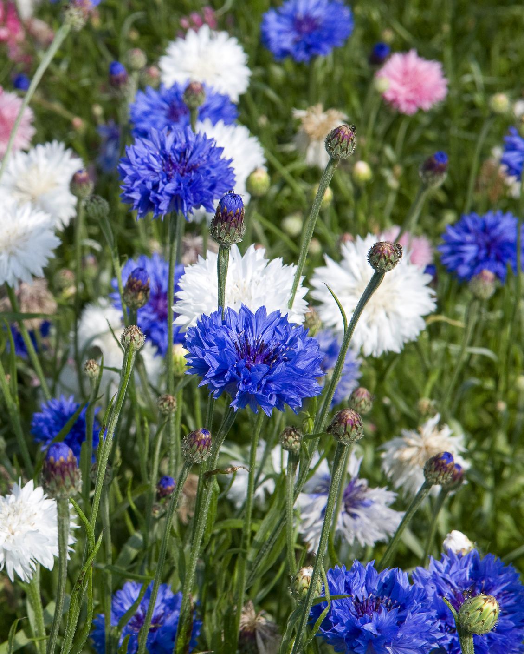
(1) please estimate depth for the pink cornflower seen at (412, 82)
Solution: The camera is 66.0 cm from the pink cornflower seen at (412, 82).
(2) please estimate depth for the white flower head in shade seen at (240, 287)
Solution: The camera is 38.9 cm from the white flower head in shade seen at (240, 287).
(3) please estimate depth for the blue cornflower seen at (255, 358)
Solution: The camera is 34.8 cm from the blue cornflower seen at (255, 358).
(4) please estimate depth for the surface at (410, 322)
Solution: The camera is 46.7 cm from the surface at (410, 322).
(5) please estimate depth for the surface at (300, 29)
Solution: The camera is 65.8 cm from the surface at (300, 29).
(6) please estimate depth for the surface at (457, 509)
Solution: The camera is 52.9 cm from the surface at (457, 509).
